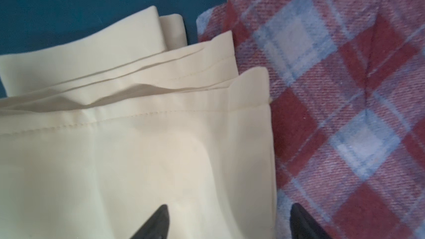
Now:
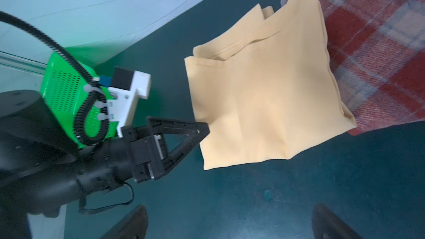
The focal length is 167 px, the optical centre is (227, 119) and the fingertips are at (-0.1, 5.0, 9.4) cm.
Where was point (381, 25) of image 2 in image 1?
[333, 134]
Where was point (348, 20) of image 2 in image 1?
[298, 117]
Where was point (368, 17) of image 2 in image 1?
[321, 117]
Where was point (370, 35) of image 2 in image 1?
[320, 147]
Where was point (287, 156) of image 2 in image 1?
out of view
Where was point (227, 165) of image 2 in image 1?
out of view
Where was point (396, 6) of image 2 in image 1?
[353, 112]
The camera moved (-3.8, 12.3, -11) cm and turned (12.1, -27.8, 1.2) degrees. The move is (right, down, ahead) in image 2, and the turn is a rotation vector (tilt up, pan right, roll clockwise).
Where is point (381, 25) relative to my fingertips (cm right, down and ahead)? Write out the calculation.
Match in image 1: (333, 134)
Lens distortion: small
Corrected for the turn = (333, 134) rotated by (-12.1, 27.8, -1.2) degrees = (537, 192)
Disparity in y = 192 - 25 = 167 px
Pixels from centre = 192 - 119 = 73 px
Depth = (focal length × move down - pixels from centre × move ahead) / disparity = (167 × 12.3 - 73 × (-11)) / 167 = (2054.1 - (-803)) / 167 = 2857.1 / 167 = 17.1 cm
Right of the camera ≈ 15.7 cm
Down from the camera ≈ -9.0 cm
Offset = (right, down, depth) - fingertips = (15.7, -9.0, 17.1) - (-0.1, 5.0, 9.4) = (15.8, -14.0, 7.7) cm
Between the fingers? no
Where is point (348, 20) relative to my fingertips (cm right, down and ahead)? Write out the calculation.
Match in image 1: (298, 117)
Lens distortion: small
Corrected for the turn = (298, 117) rotated by (-12.1, 27.8, -1.2) degrees = (437, 158)
Disparity in y = 158 - 20 = 138 px
Pixels from centre = 158 - 119 = 39 px
Depth = (focal length × move down - pixels from centre × move ahead) / disparity = (167 × 12.3 - 39 × (-11)) / 138 = (2054.1 - (-429)) / 138 = 2483.1 / 138 = 18.0 cm
Right of the camera ≈ 13.0 cm
Down from the camera ≈ -10.0 cm
Offset = (right, down, depth) - fingertips = (13.0, -10.0, 18.0) - (-0.1, 5.0, 9.4) = (13.1, -15.0, 8.6) cm
Between the fingers? no
